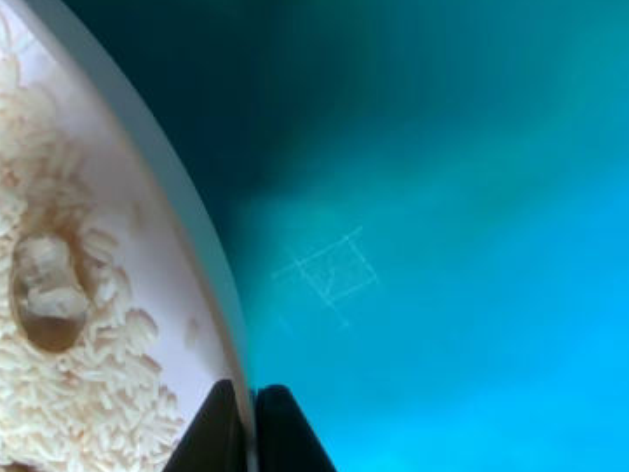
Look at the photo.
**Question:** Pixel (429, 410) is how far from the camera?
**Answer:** 15.4 centimeters.

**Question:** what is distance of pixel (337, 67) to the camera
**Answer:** 11.0 centimeters.

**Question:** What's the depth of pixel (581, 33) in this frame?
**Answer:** 10.6 centimeters.

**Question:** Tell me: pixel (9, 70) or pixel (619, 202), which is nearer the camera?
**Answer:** Pixel (9, 70).

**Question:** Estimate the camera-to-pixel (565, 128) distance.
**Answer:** 11.4 centimeters.

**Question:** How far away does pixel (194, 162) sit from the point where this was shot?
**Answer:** 12.1 centimeters.

